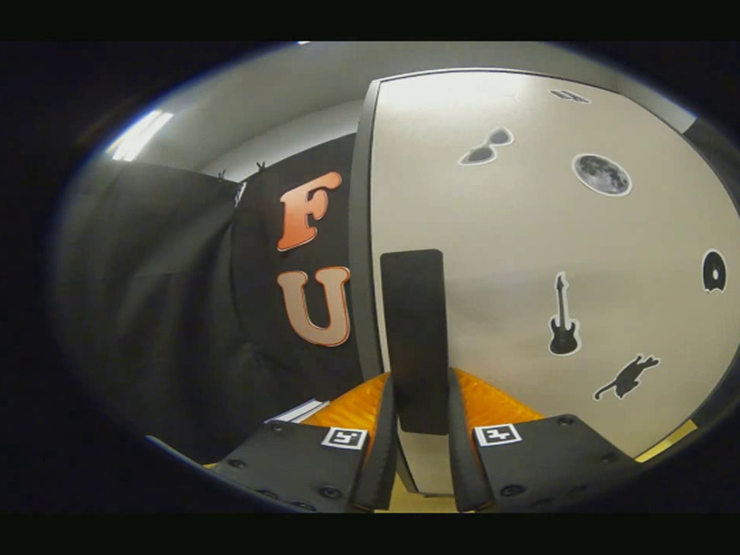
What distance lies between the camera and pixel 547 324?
0.118 m

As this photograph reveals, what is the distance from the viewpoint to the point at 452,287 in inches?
5.73

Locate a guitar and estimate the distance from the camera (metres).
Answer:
(563, 317), 0.114 metres

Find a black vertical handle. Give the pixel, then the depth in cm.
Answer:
(415,323), 11.6 cm

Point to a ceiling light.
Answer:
(142, 136)

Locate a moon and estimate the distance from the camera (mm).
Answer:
(600,174), 100 mm

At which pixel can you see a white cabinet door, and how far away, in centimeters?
[516, 247], 13.0 centimeters

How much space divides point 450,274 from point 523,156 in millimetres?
108

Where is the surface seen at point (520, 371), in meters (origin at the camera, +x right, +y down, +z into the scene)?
(0.089, 0.066, 0.123)

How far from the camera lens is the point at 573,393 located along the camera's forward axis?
0.105m

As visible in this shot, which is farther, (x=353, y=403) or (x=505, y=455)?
(x=353, y=403)

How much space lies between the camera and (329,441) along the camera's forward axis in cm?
6.7

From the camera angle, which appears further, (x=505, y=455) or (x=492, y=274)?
(x=492, y=274)

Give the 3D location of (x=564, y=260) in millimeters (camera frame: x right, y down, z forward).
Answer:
(112, -13, 116)

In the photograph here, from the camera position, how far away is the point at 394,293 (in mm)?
120

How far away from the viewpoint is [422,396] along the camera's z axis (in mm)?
116

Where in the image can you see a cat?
[627, 377]

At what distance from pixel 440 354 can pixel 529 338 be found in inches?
2.38

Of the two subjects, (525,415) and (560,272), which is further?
(560,272)

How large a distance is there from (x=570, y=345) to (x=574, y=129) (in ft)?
0.601

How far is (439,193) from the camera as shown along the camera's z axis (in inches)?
6.02

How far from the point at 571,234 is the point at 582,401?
0.128 m

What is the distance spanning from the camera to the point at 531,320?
12.4 centimetres
